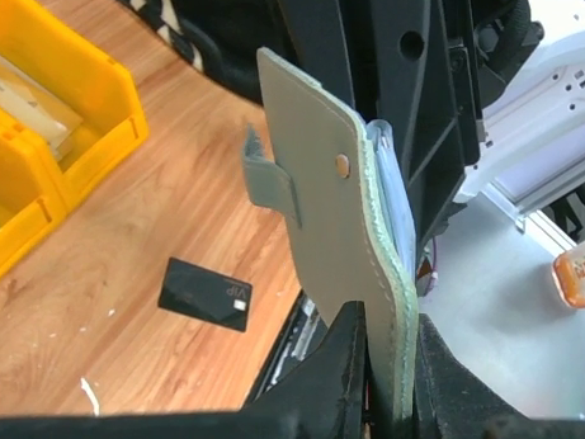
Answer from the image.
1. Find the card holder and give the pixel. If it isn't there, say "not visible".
<325, 192>
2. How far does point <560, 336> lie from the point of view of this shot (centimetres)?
81.1cm
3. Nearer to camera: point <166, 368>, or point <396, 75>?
point <396, 75>
